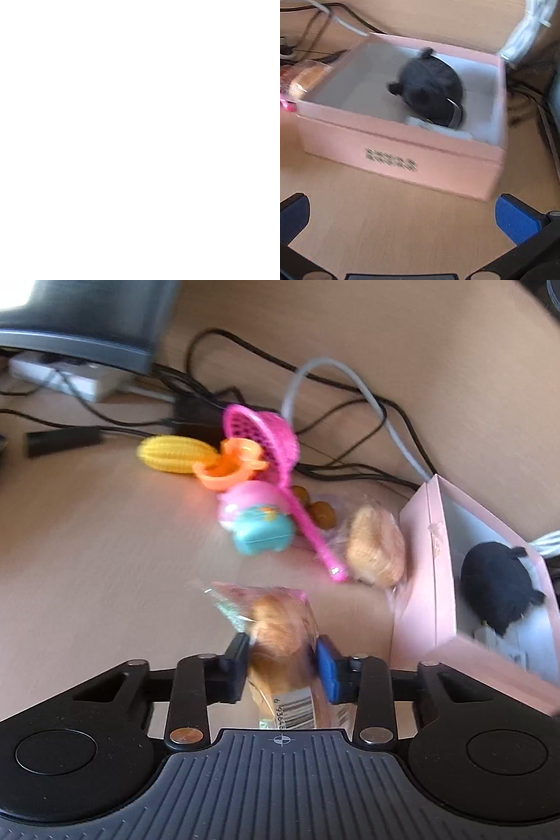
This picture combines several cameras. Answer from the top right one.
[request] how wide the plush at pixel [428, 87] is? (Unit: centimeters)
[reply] ~9.2 centimeters
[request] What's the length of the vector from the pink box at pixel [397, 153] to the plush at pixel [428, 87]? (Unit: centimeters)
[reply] ~9.3 centimeters
